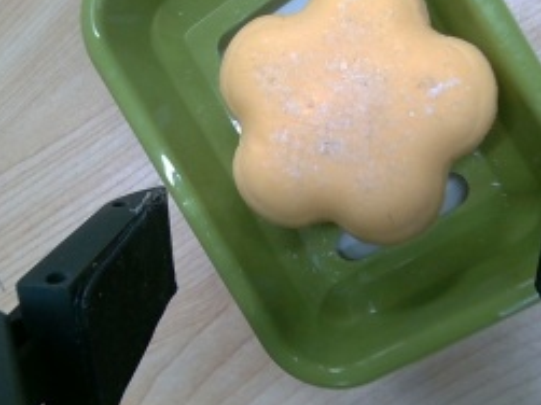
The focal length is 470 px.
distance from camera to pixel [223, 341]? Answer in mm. Close to 170 mm.
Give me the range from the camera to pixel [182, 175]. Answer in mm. Estimated at 123 mm.
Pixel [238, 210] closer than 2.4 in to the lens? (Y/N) N.
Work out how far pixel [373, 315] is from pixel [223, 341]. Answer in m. It's about 0.060 m.
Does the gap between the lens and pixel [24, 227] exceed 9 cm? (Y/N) Y.
